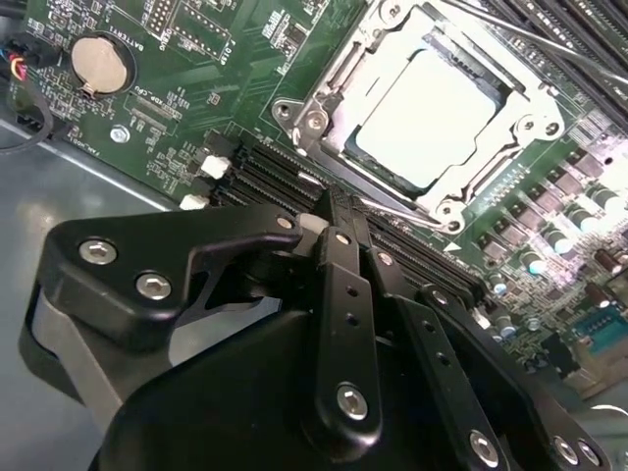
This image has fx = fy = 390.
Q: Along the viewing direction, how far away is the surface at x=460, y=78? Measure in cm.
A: 14.0 centimetres
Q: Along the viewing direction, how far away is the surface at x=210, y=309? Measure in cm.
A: 9.9 centimetres
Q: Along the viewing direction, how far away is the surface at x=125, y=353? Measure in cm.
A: 6.7 centimetres
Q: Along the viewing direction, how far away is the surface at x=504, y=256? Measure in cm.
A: 19.0 centimetres
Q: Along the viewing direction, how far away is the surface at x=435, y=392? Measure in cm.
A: 7.3 centimetres
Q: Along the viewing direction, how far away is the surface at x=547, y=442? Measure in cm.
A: 7.7 centimetres
